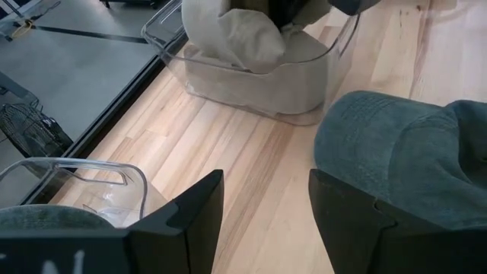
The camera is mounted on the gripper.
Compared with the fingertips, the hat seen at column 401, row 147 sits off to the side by 4.8 inches right.
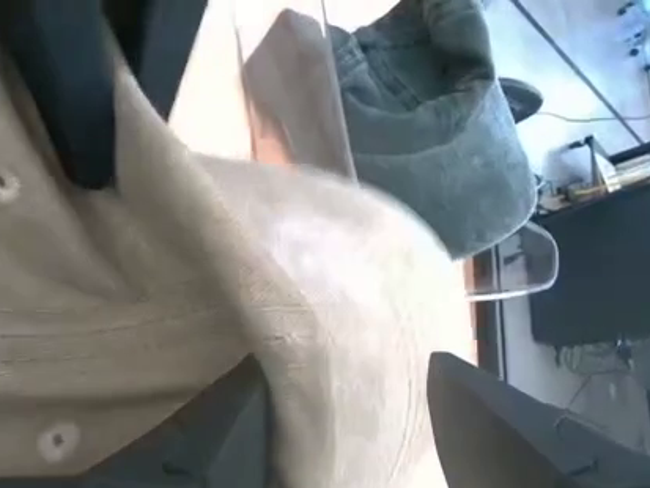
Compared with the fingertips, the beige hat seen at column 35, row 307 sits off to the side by 2.5 inches left.
